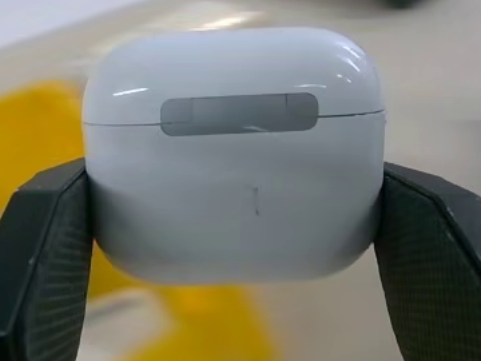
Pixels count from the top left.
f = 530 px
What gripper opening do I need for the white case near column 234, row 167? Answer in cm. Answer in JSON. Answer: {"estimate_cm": 5.0}
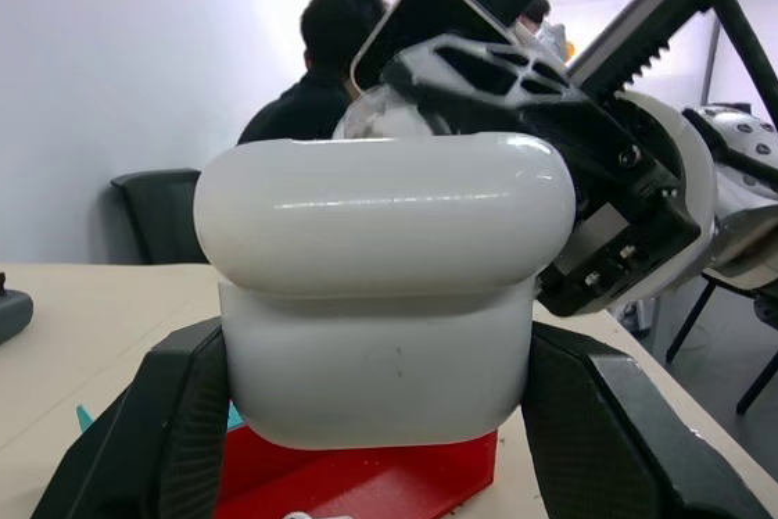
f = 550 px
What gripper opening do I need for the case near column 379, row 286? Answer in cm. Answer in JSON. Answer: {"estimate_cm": 5.0}
